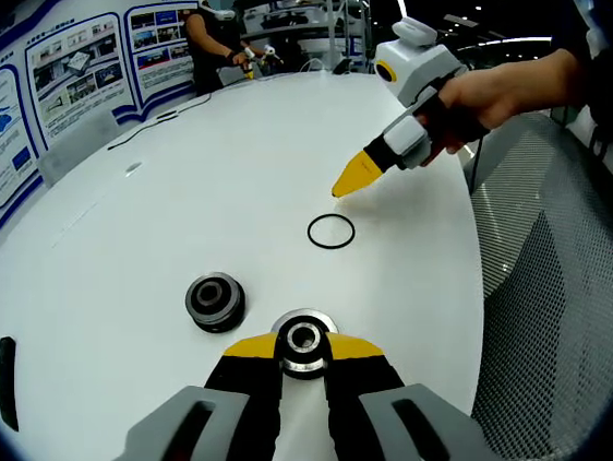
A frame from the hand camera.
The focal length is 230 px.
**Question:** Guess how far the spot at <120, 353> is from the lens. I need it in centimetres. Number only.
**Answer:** 12

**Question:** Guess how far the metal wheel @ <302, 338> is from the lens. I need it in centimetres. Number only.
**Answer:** 13

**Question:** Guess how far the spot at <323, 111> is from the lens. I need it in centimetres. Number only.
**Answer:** 50

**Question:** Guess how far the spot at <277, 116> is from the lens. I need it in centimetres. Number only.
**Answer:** 50

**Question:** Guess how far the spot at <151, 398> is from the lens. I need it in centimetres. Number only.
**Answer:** 10

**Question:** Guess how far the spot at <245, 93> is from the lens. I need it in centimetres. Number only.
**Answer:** 83

